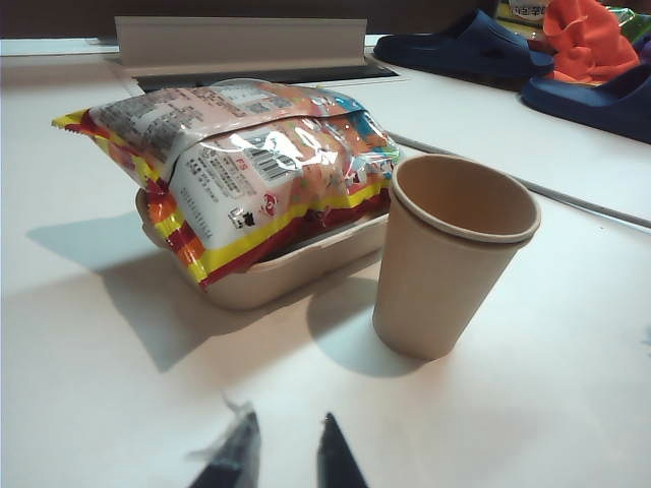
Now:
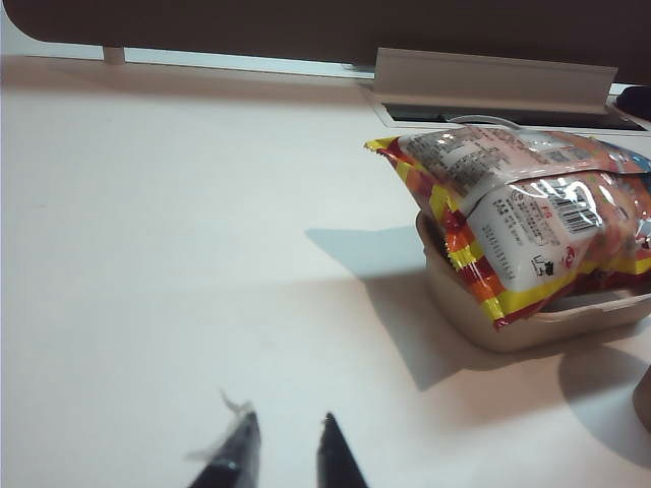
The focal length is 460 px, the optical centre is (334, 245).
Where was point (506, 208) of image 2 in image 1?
[198, 167]
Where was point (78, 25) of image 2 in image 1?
out of view
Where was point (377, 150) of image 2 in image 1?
[67, 127]
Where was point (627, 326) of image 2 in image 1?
[371, 255]
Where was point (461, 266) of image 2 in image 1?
[167, 235]
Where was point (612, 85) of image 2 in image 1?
[366, 37]
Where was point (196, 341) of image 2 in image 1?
out of view
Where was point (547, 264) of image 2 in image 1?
[246, 216]
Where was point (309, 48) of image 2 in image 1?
[32, 24]
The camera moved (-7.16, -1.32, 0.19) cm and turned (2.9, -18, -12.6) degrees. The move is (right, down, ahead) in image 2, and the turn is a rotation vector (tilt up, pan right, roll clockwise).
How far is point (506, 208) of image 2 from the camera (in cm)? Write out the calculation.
In image 1: (198, 167)
Lens distortion: small
Without the rotation = (198, 167) rotated by (-2.9, 18, 12.6) degrees = (362, 182)
Parallax in x = 362 − 506 = -144 px
Pixels from centre = 362 − 334 = 28 px
Depth = (focal length × move right − pixels from centre × move ahead) ÷ parallax = (460 × (-7.16) − 28 × 0.19) ÷ (-144) = (-3293.6 − 5.32) ÷ (-144) = -3298.92 ÷ (-144) = 22.9 cm
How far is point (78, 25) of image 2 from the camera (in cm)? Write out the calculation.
In image 1: out of view, so can't triangulate
Estimated depth ≈ 52.7 cm
